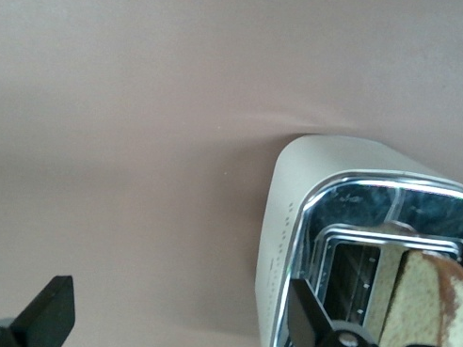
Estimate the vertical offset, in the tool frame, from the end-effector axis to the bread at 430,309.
5.4 cm down.
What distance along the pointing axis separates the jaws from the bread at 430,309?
7.1 cm.
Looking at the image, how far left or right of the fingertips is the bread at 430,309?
16.0 cm to the right.
